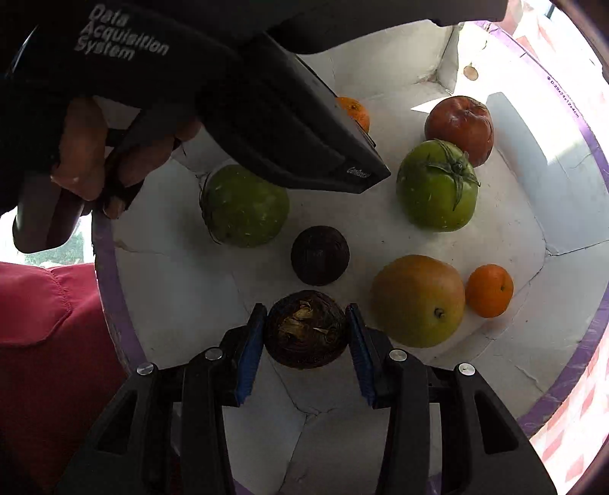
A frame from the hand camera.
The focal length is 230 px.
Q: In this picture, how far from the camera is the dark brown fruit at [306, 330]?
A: 4.1 in
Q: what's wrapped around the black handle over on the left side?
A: a person's fingers
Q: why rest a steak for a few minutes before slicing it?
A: so it keeps more of its juices
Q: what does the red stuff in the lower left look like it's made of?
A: fabric
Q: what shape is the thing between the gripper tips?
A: round
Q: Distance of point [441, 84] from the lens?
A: 7.0 in
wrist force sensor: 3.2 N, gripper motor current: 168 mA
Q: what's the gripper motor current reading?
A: 168 mA
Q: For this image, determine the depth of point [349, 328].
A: 4.3 in
